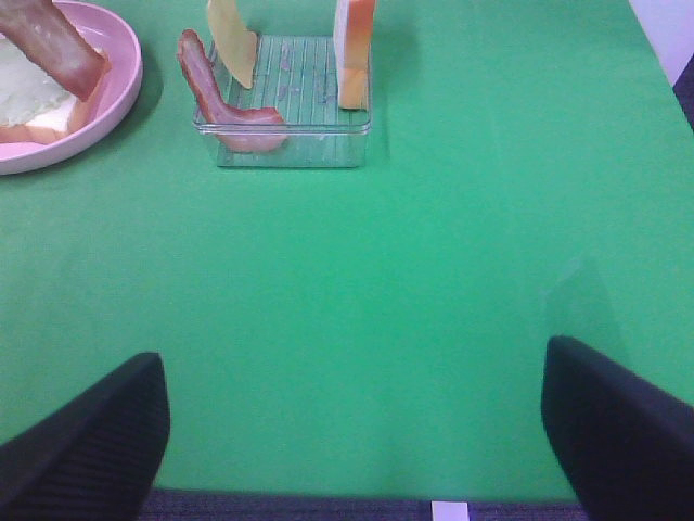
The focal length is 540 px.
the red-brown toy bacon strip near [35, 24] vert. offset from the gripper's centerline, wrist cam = Up: 78mm
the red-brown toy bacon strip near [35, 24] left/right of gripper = Left
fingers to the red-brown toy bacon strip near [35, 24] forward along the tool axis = 356mm
